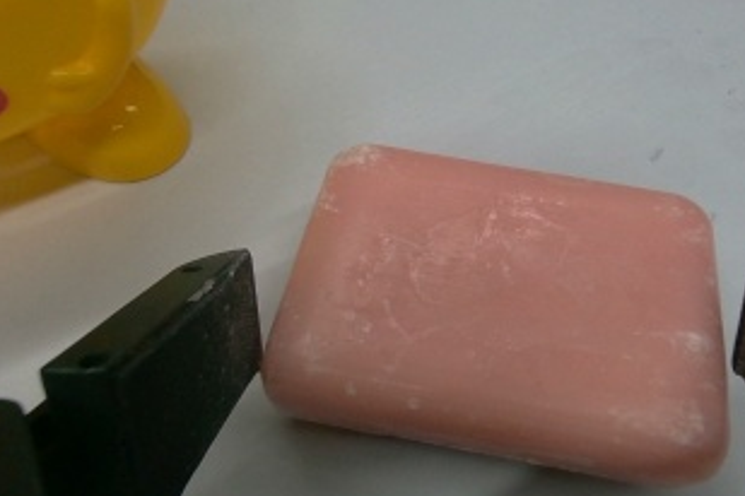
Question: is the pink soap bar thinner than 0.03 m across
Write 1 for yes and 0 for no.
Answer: 0

